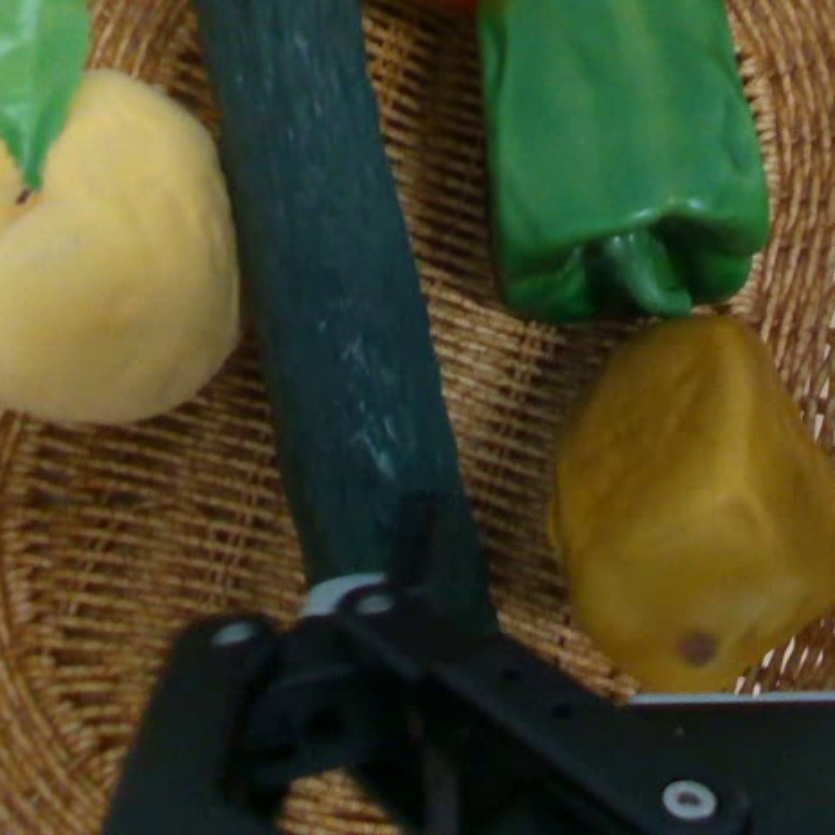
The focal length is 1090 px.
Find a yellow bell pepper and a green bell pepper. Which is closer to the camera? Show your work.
Yellow bell pepper: pixel (702, 511), depth ≈ 21.3 cm
Green bell pepper: pixel (618, 134), depth ≈ 24.1 cm
Comparison: 21.3 < 24.1
Closer: yellow bell pepper
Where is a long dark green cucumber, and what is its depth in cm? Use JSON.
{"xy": [321, 279], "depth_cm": 22.7}
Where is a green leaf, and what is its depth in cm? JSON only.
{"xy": [36, 65], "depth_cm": 22.2}
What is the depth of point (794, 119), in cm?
31.1
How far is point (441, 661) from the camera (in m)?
0.122
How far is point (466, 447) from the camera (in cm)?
28.8
